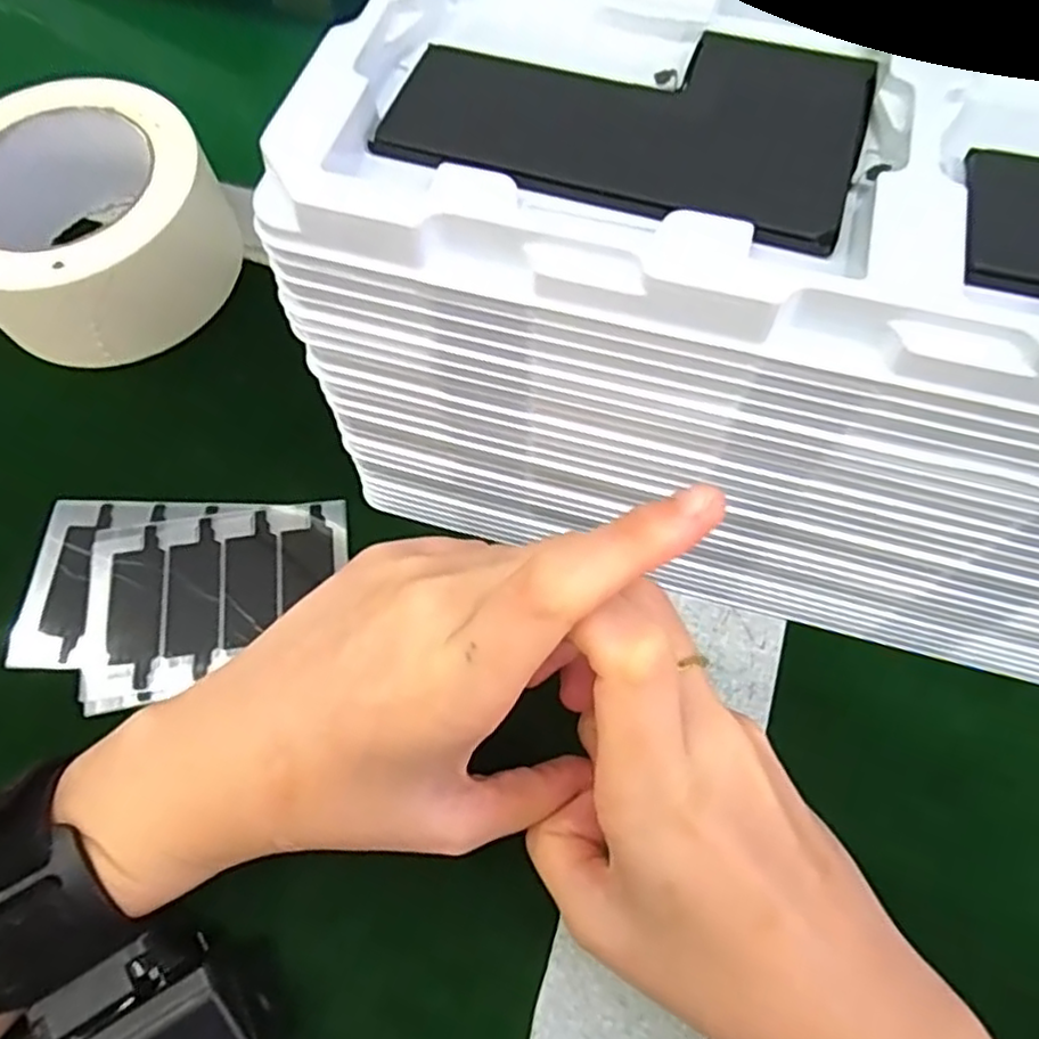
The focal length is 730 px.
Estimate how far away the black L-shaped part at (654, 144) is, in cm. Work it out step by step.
Edge pixels: (418, 59), (857, 164)
True span ≈ 10.6 cm
Span in the image = √((857 - 418)² + (164 - 59)²) = 451 px
Depth = focal length × true span / span in the image = 730 × 10.6 / 451 = 17.2 cm
